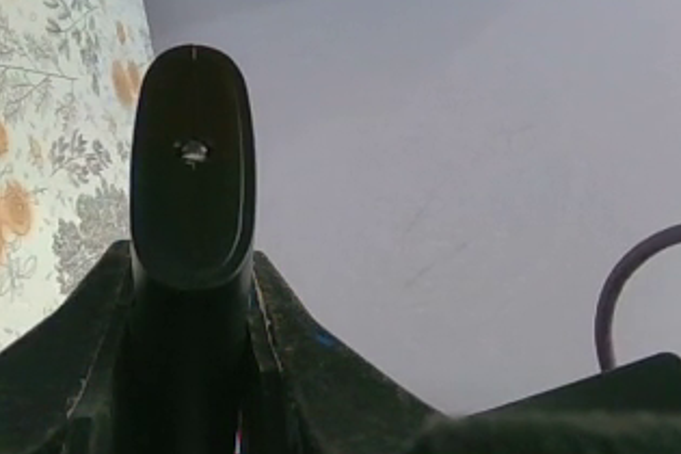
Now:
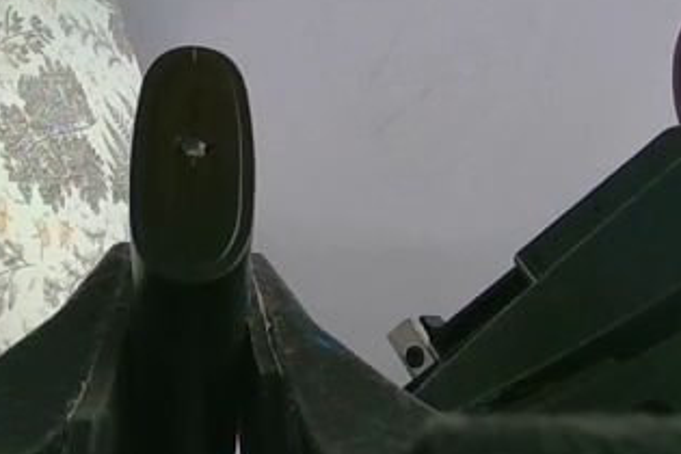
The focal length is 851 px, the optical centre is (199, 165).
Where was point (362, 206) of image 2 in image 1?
[387, 355]
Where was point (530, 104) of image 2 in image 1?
[560, 271]
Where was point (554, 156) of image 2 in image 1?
[582, 324]
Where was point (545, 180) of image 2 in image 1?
[572, 347]
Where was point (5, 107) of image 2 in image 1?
[63, 222]
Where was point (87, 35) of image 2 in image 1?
hidden
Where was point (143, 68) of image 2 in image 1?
hidden
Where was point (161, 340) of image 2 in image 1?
on the gripper
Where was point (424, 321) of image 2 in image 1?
out of view
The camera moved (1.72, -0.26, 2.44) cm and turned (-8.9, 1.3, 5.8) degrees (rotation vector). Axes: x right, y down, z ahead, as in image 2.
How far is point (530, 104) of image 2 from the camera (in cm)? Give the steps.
Same point in image 1: (560, 271)
Lens distortion: small
Corrected for the turn = (560, 271) rotated by (8.9, -1.3, -5.8) degrees = (538, 103)
Disparity in x = 538 - 530 = 8 px, too small to triangulate
Depth ≈ 71.6 cm
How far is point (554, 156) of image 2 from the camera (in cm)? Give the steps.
Same point in image 1: (582, 324)
Lens distortion: small
Corrected for the turn = (582, 324) rotated by (8.9, -1.3, -5.8) degrees = (561, 152)
Disparity in x = 561 - 554 = 7 px, too small to triangulate
Depth ≈ 71.6 cm
